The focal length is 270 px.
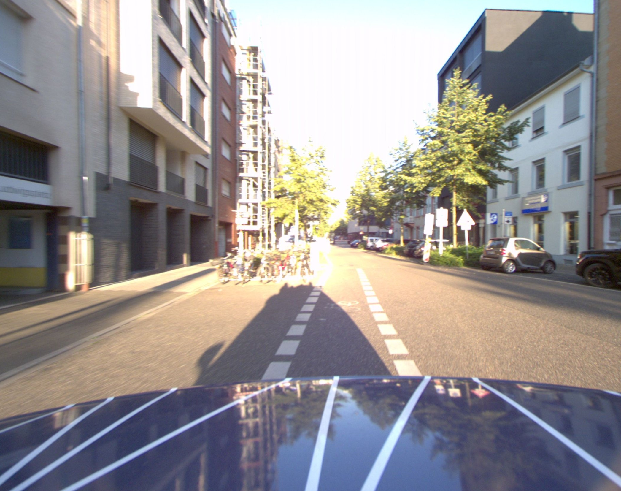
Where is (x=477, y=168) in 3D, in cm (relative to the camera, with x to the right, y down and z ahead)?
(961, -438, 1445)

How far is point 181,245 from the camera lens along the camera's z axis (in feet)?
45.8

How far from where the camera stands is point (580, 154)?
12784 millimetres

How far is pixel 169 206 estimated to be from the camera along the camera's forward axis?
12.5m

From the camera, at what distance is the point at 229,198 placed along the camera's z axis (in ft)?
69.1

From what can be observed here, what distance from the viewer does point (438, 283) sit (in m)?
8.91

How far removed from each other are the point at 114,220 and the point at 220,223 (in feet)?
40.6

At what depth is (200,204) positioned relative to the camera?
15.9 meters

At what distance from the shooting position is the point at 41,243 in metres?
8.01

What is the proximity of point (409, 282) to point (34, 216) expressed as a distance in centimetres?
1103

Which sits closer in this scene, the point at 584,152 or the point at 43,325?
the point at 43,325

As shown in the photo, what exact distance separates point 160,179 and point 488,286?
13045 mm

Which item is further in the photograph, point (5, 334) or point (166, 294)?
point (166, 294)

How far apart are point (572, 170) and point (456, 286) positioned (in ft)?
52.0

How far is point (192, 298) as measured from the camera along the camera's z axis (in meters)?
7.96

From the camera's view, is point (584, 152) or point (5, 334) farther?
point (584, 152)

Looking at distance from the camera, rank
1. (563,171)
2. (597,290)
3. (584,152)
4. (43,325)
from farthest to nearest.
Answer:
(563,171)
(584,152)
(597,290)
(43,325)

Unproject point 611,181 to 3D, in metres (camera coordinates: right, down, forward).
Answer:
(13.91, -2.93, 11.04)

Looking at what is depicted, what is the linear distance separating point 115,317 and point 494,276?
1254cm

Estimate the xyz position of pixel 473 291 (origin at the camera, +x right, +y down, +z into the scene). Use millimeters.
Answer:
(4800, 1336, 7464)

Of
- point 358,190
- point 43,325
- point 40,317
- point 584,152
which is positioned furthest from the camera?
point 358,190

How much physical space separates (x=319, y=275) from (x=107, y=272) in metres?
7.20

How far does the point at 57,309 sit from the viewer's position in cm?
685
